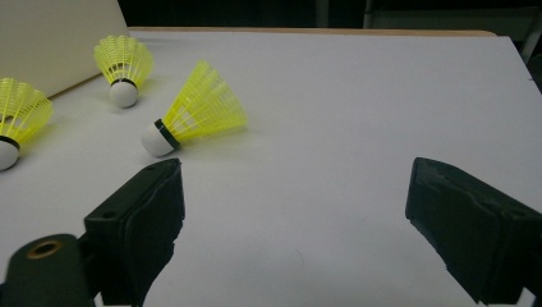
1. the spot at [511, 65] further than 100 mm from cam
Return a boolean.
True
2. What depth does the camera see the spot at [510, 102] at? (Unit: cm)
23.3 cm
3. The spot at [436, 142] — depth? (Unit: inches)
8.1 in
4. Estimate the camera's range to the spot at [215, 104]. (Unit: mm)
213 mm
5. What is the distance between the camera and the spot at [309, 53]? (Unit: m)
0.373 m
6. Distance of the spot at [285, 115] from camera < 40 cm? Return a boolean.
True
